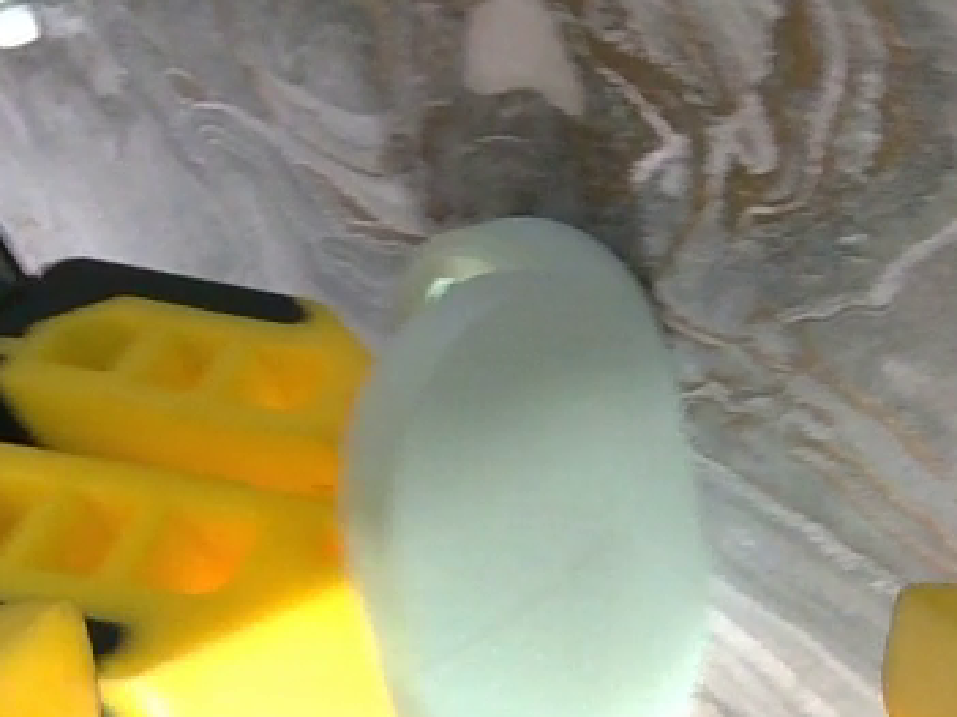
The way the earbuds near column 1, row 1 must go, vertically in the frame, to land at the case near column 530, row 527 is down.
In the frame, the case near column 530, row 527 relative to the earbuds near column 1, row 1 is on the right.
